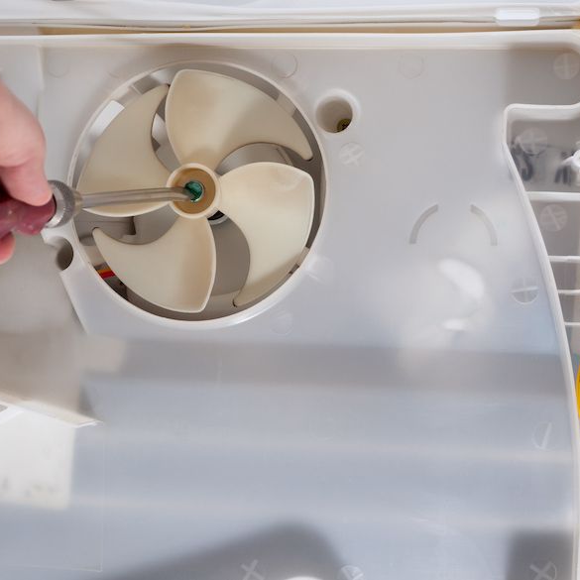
- Report the depth value at point (x=35, y=191).
- Approx. 52.6 centimeters.
- Report the depth value at the circular fan housing at (x=229, y=176).
- Approx. 61.2 centimeters.
- Report the depth value at point (x=178, y=7).
- Approx. 60.1 centimeters.
- Report the depth value at point (x=290, y=339).
- Approx. 61.8 centimeters.
